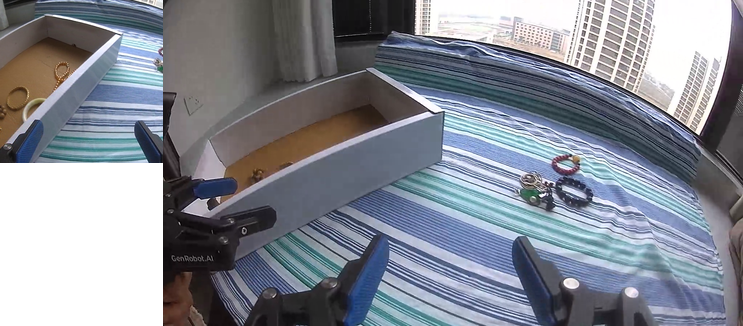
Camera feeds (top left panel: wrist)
depth of the spot at pixel [121, 45] relative to the spot at pixel [0, 48], how much more

0.119 m

depth of the spot at pixel [114, 30] relative to the striped cloth seen at [128, 115], how much more

0.054 m

What's the range from the camera to the white box seen at [89, 76]?

0.230 m

How far from the camera would you say the spot at pixel [38, 71] is?

0.340 m

